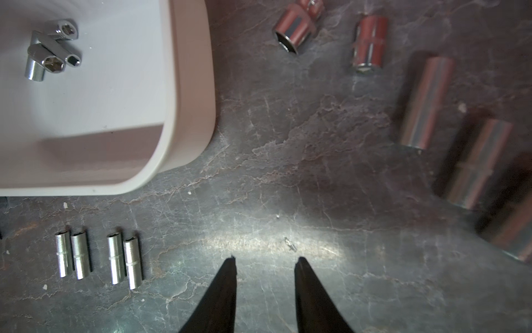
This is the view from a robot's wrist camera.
- Which half of the photo should I crop off to keep the thick long socket near [115, 237], left or right?
- Right
- Which side of the frame should the arm head for if it wants to touch the short socket near [132, 252]: right or left?
- Left
